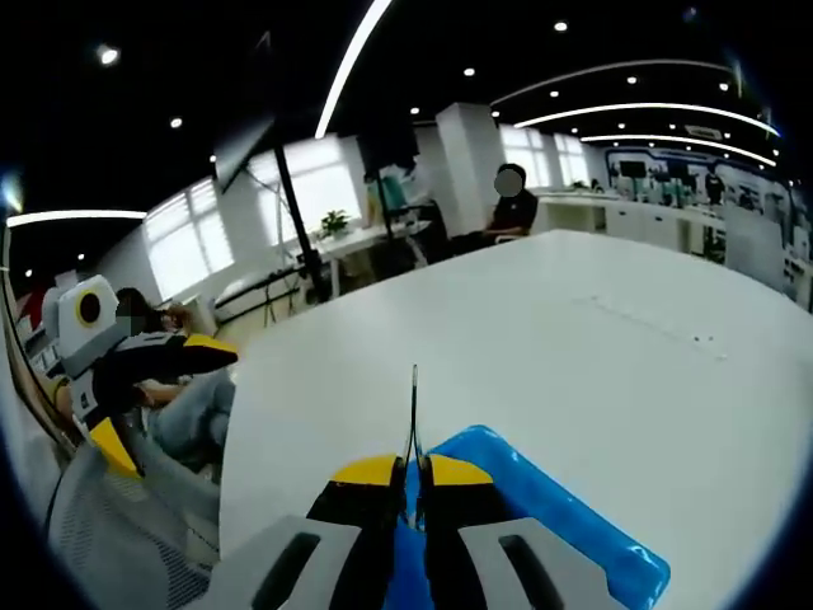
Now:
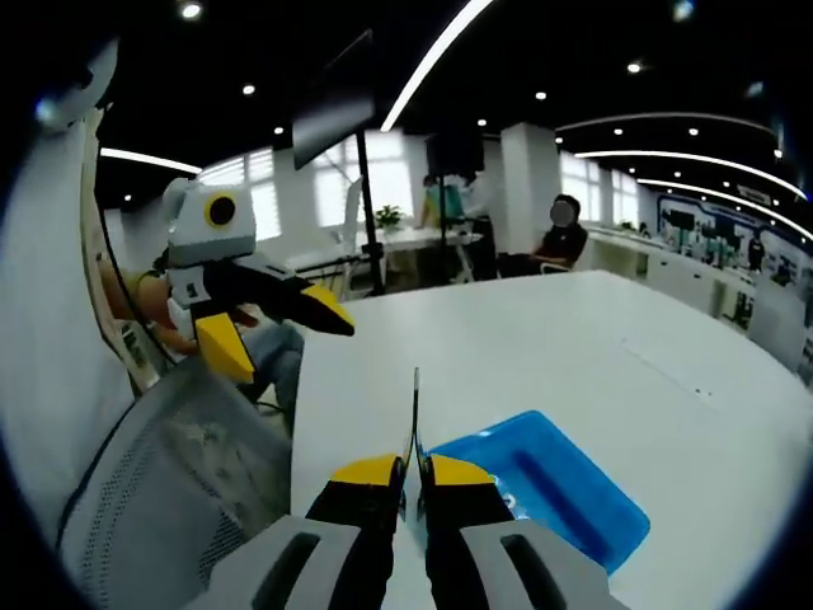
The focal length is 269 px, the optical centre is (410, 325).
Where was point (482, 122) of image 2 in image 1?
[414, 110]
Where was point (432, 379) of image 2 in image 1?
[367, 393]
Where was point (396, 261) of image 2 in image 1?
[353, 265]
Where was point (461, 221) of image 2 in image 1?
[405, 211]
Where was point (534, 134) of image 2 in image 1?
[469, 112]
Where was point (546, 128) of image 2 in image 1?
[481, 105]
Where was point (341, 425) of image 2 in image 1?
[268, 466]
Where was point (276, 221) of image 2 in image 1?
[228, 250]
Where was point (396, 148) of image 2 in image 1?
[333, 152]
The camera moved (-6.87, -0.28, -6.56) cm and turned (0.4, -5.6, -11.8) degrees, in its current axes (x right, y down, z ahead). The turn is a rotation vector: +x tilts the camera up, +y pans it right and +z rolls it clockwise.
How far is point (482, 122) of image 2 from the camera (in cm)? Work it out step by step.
In image 1: (414, 110)
Lens distortion: too large to triangulate
Depth ≈ 317.4 cm
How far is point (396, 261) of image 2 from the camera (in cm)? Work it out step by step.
In image 1: (353, 265)
Lens distortion: small
Corrected for the turn = (353, 265) rotated by (-0.4, 5.6, 11.8) degrees = (393, 260)
Disparity in x = 393 - 396 = -3 px, too small to triangulate
Depth ≈ 285.4 cm
